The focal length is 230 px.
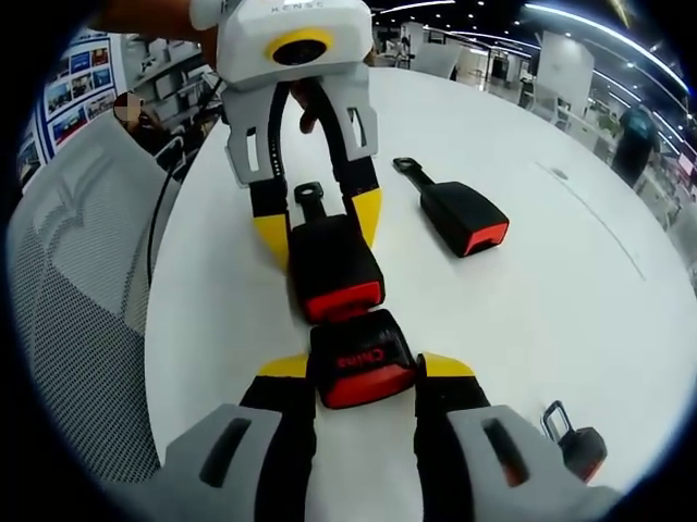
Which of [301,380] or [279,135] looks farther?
[279,135]

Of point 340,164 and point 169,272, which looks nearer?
point 340,164

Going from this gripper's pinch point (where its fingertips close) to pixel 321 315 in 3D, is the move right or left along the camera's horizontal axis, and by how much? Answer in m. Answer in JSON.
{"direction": "left", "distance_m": 0.024}

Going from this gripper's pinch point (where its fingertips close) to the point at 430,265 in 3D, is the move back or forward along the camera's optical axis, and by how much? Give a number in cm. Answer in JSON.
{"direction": "forward", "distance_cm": 4.1}

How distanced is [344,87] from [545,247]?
0.23 metres

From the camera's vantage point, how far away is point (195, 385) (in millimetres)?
109

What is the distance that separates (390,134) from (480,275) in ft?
0.91

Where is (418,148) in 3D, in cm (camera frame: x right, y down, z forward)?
(9.0, -15.6, 29.6)

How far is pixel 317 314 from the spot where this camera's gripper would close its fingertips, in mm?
39

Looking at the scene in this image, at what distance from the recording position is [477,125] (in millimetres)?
395

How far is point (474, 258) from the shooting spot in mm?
170

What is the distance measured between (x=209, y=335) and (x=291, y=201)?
14.8 centimetres

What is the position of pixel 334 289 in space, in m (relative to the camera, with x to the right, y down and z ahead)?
(-0.011, 0.018, 0.124)

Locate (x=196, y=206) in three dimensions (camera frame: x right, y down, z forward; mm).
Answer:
(-200, -64, 235)

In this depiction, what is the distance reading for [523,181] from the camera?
25.3 centimetres

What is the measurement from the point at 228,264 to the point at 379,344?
0.14 m

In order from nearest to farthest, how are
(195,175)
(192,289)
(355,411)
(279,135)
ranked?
1. (355,411)
2. (279,135)
3. (192,289)
4. (195,175)

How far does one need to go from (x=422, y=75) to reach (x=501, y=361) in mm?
1369

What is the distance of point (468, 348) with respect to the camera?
0.12 metres

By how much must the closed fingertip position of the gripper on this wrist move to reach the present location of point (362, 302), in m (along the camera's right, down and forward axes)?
(0.000, -0.035, 0.007)

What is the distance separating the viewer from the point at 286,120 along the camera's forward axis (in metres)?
0.42

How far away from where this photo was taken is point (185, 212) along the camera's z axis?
0.23 m

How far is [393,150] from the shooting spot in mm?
290

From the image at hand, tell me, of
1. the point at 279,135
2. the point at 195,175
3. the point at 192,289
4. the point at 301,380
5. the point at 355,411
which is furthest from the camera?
the point at 195,175

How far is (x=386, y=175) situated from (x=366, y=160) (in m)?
0.11

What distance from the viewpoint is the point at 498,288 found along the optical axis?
151 millimetres

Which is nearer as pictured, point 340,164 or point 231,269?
point 340,164
